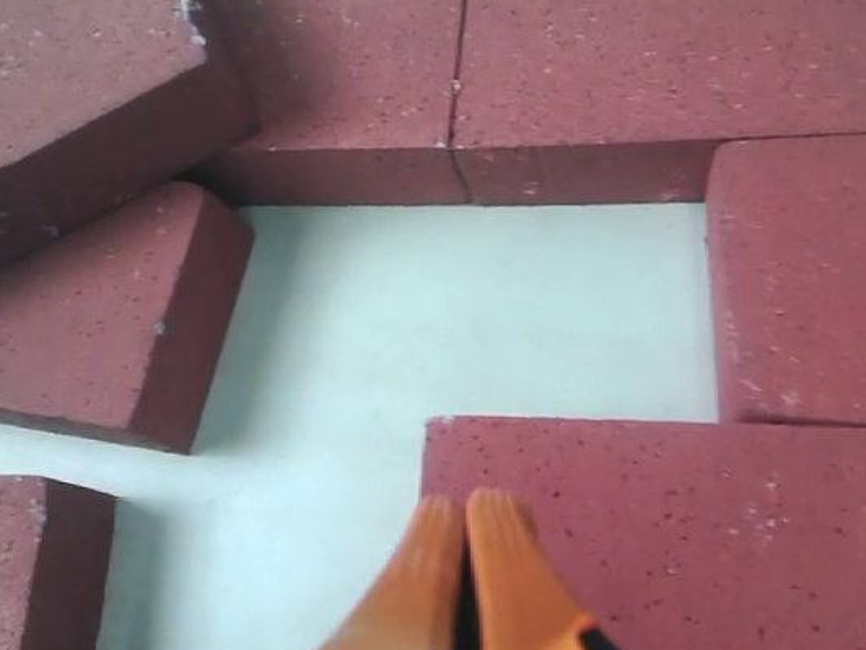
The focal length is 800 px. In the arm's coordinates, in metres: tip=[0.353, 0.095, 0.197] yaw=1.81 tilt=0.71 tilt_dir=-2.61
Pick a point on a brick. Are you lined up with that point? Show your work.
Brick: pixel (795, 574)
Going straight down, the gripper lands at: (577, 582)
Offset right in the picture ≈ 0.071 m
Offset up in the picture ≈ 0.003 m
Picture right, in the arm's axes = (cos(yaw), sin(yaw)) = (cos(1.81), sin(1.81)) = (-0.237, 0.972)
Picture up, in the arm's axes = (-sin(yaw), cos(yaw)) = (-0.972, -0.237)
Move = offset right × picture right + offset up × picture up = 0.071 × (-0.237, 0.972) + 0.003 × (-0.972, -0.237) = (-0.020, 0.068) m
Goal = tip + move = (0.353, 0.095) + (-0.020, 0.068) = (0.333, 0.163) m
Distance to move = √((-0.020)² + 0.068²) = 0.071 m
Lined up (within 0.02 m)? 0.071 ≥ 0.02, so no
